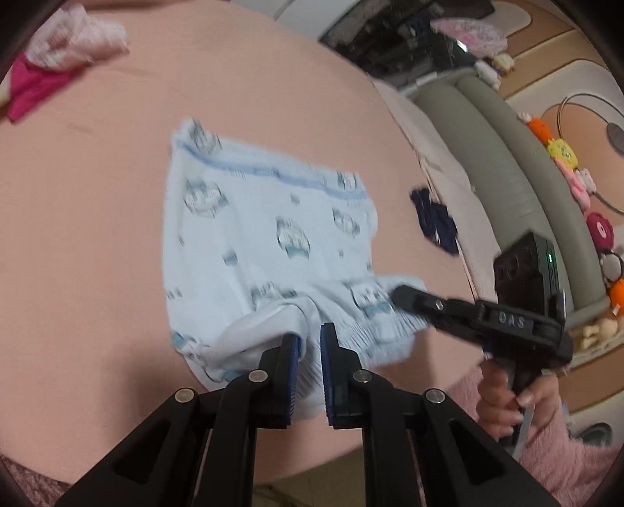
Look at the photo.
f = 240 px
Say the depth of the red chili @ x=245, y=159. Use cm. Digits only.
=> not in view
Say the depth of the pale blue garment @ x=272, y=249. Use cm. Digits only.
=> 22.6
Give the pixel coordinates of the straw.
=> not visible
